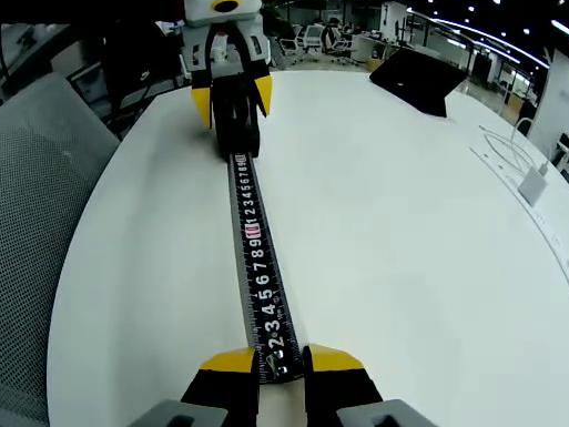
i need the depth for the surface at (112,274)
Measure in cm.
15.0 cm
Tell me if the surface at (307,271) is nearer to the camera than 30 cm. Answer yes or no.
yes
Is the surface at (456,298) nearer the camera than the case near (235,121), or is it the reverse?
the surface at (456,298)
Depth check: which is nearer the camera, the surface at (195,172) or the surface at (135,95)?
the surface at (195,172)
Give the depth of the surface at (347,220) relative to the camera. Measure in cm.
18.7 cm
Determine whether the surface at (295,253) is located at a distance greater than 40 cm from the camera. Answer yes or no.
no
